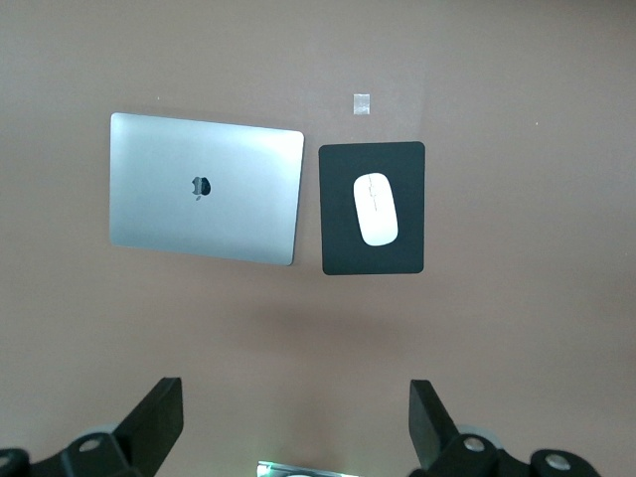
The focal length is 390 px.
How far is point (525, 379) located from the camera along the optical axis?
0.65 m

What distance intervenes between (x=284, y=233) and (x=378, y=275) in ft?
0.55

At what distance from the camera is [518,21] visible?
553 mm

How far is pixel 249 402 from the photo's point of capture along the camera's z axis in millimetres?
679

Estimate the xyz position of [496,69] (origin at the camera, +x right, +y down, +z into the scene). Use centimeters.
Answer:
(26.0, -25.7, 56.6)

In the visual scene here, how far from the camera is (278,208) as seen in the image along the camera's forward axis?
0.60 meters

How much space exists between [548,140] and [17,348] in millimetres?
958

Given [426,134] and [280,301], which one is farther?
[280,301]

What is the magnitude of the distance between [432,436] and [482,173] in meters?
0.55

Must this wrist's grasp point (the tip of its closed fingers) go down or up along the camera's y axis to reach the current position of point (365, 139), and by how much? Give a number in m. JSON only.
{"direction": "up", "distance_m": 0.221}

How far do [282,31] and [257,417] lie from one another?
2.100ft

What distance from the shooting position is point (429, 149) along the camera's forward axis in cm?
59.1

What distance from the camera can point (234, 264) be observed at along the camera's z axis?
636 mm

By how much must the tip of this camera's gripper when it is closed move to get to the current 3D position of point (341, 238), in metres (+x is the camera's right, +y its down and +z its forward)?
(0.043, -0.070, 0.456)

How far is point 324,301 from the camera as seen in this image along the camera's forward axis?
640 mm

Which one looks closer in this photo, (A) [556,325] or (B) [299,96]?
(B) [299,96]

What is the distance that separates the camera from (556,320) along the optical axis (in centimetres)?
62.7

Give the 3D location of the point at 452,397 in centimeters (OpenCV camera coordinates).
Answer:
(22.6, 26.7, 65.9)

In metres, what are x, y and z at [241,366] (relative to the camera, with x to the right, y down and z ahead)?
(-0.137, 0.214, 0.667)

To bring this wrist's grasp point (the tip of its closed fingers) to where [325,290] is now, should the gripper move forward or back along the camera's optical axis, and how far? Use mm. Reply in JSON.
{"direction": "forward", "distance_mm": 473}

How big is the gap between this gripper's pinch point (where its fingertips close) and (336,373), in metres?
0.52

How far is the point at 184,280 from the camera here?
2.116 feet

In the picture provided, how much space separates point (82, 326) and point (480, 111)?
0.75 m

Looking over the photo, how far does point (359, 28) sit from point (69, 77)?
1.494 ft
